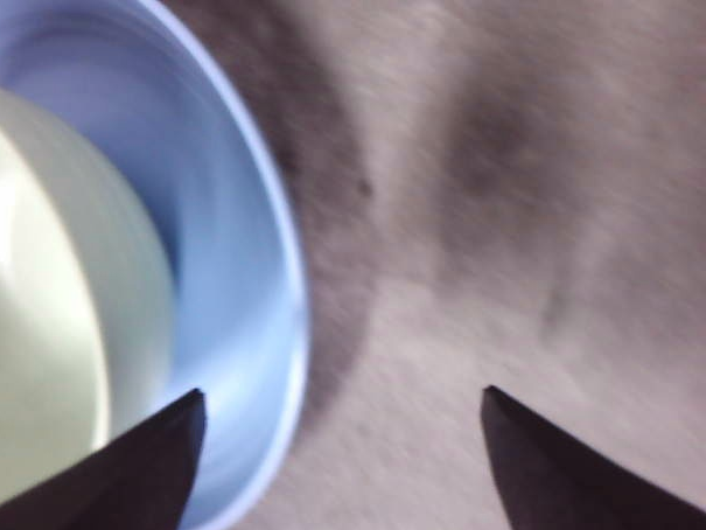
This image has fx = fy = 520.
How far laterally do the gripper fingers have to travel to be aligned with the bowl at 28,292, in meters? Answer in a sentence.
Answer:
The off-center distance of the bowl at 28,292 from the gripper centerline is 0.124 m to the left.
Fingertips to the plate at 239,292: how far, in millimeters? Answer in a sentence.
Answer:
The distance from the fingertips to the plate at 239,292 is 67 mm.
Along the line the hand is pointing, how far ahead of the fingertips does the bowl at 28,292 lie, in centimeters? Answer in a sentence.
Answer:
The forward distance from the fingertips along the tool axis to the bowl at 28,292 is 8.8 cm.
